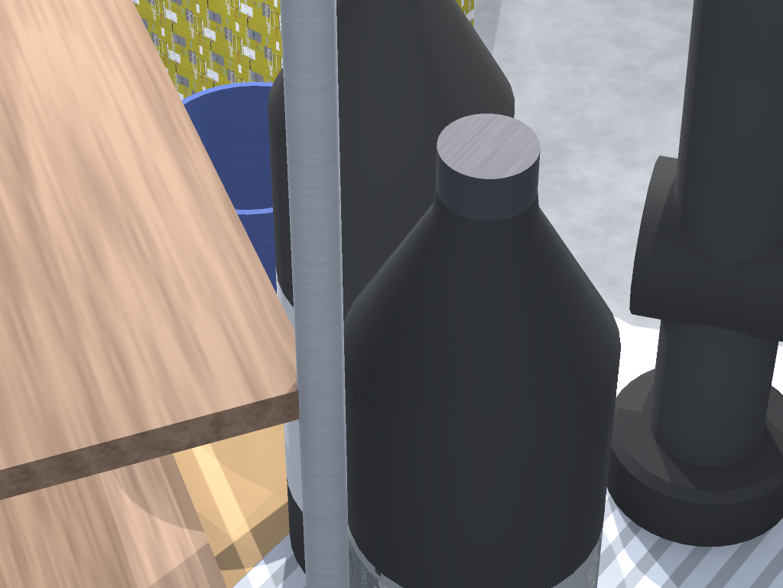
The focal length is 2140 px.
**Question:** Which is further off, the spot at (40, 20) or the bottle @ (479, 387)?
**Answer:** the spot at (40, 20)

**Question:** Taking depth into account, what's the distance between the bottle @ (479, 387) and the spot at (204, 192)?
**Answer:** 11.4 cm

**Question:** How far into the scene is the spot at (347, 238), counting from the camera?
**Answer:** 75.0 cm

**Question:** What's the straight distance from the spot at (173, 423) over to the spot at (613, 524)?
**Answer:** 35.8 cm

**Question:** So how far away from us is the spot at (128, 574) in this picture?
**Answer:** 88.7 cm

